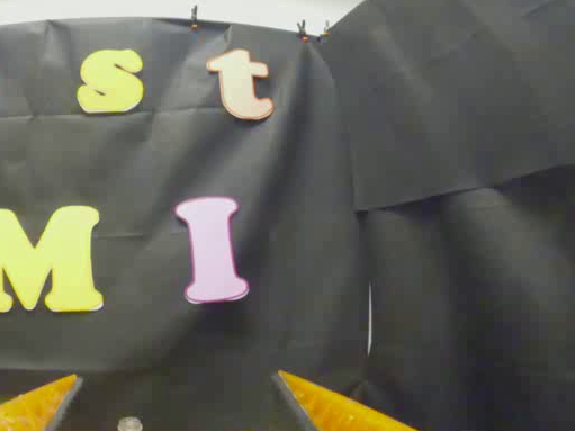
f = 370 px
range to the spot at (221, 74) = 107.9 centimeters
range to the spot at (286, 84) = 116.3 centimeters
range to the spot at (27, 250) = 74.1 centimeters
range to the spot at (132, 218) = 88.4 centimeters
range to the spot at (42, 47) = 83.1 centimeters
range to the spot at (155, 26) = 103.2 centimeters
